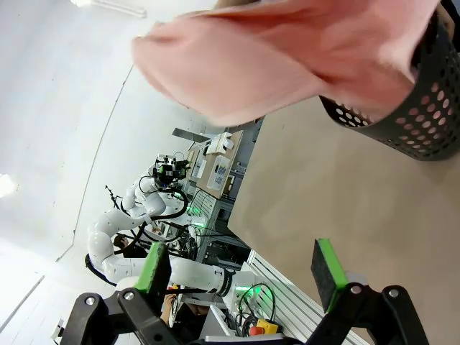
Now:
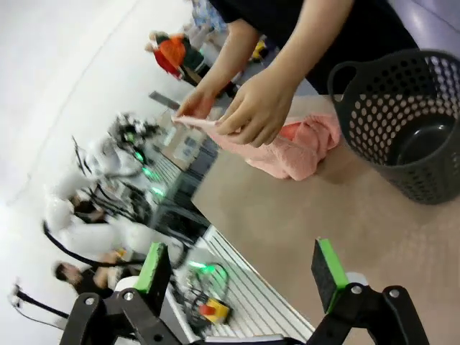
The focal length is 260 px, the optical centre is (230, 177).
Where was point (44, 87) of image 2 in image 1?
[70, 145]
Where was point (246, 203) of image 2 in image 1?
[275, 217]
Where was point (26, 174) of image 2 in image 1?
[69, 230]
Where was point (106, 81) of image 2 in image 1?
[129, 129]
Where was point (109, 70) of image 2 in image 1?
[130, 117]
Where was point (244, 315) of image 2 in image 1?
[292, 329]
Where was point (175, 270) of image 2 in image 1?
[222, 297]
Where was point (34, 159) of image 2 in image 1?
[75, 215]
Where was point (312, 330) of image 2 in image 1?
[360, 333]
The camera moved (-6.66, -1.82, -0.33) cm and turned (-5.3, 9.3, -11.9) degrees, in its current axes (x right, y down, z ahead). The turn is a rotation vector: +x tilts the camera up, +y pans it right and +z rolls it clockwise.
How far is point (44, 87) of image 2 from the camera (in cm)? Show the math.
In image 1: (70, 145)
Lens distortion: too large to triangulate
Estimated depth ~ 337.1 cm
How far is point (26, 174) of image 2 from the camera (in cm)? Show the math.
In image 1: (69, 230)
Lens distortion: too large to triangulate
Estimated depth ~ 367.0 cm
